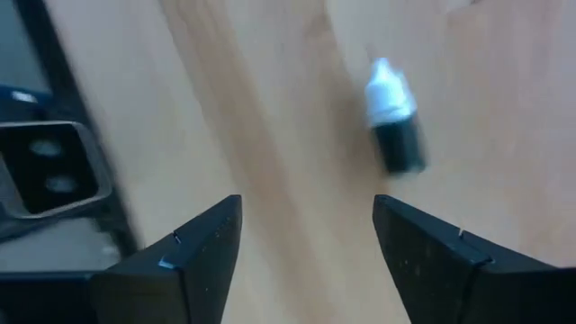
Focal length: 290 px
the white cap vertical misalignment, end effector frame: Up 3.7 centimeters
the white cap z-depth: 11.7 centimeters
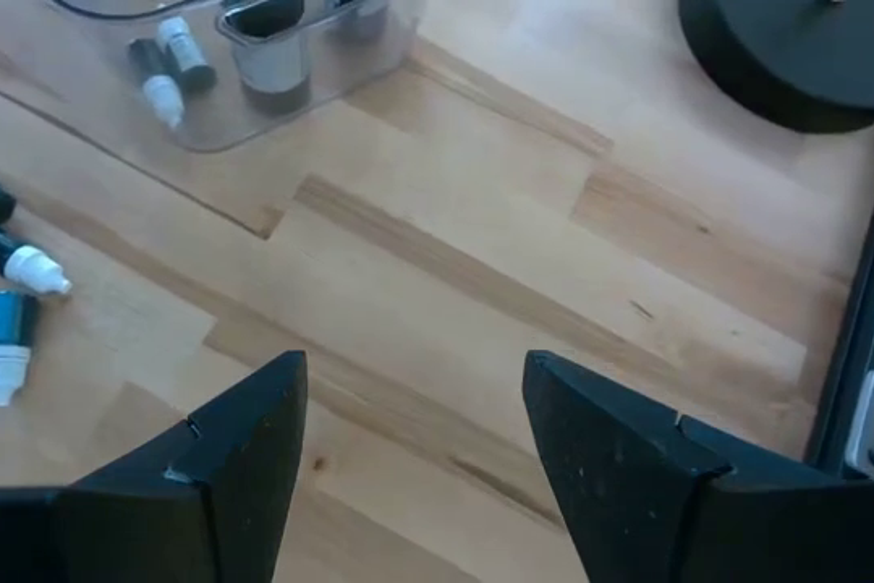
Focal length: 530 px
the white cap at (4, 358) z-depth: 21.9 centimeters
